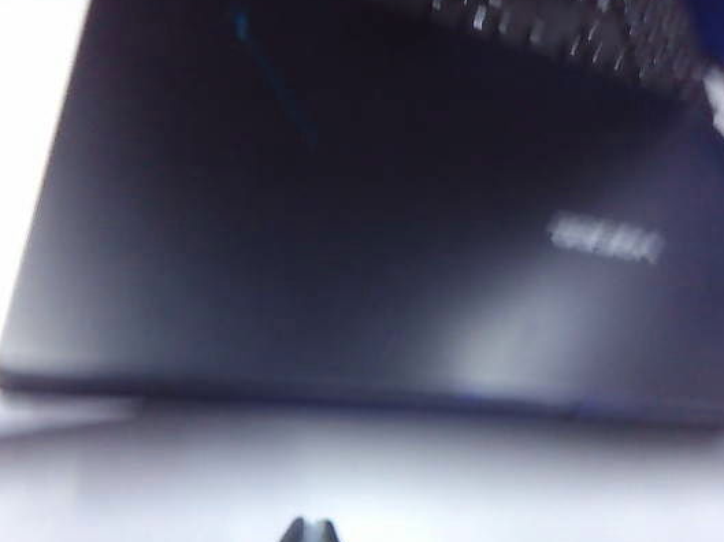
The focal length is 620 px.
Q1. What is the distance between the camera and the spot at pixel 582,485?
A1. 17.8 cm

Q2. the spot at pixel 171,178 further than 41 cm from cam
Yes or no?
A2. no

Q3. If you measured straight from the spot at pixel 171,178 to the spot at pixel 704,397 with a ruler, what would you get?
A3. 16.7 cm

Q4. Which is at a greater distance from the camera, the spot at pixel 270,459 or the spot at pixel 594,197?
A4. the spot at pixel 594,197

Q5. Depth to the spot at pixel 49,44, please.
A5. 21.8 cm

